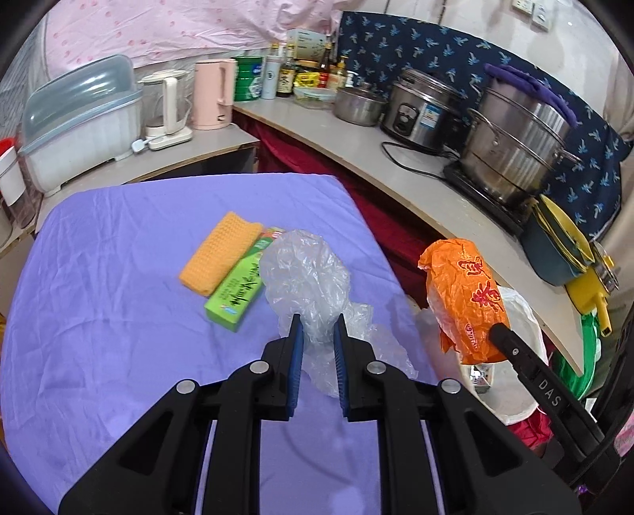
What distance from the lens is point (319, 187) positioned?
0.481 metres

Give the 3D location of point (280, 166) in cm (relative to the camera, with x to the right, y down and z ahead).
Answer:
(-11.3, -27.7, 70.1)

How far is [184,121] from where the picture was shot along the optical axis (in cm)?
59.1

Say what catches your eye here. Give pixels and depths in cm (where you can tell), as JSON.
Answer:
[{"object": "orange cloth", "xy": [218, 254], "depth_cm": 30.6}, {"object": "steel steamer pot", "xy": [519, 147]}, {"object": "curved counter", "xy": [376, 160], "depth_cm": 56.5}, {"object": "crumpled clear plastic bag", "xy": [305, 273]}, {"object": "dish box", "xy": [75, 123]}, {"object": "purple tablecloth", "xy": [99, 317]}]

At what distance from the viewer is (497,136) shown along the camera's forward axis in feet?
1.341

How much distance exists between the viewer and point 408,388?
6.2 cm

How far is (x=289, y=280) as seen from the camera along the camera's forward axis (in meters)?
0.137

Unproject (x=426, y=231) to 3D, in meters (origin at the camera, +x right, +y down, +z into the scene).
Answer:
(0.273, -0.064, 0.567)

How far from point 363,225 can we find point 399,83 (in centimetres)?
57.2

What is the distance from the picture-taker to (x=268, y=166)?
72.7 centimetres

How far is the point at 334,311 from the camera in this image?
0.127 m

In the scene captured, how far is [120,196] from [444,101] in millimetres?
898

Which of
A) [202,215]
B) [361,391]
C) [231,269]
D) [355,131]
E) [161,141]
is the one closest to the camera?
[361,391]

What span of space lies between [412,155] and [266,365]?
0.751 meters

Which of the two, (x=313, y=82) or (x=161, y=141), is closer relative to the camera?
(x=161, y=141)

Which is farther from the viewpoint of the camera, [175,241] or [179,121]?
[179,121]

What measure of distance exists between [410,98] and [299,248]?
73.4cm

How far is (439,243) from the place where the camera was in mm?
232
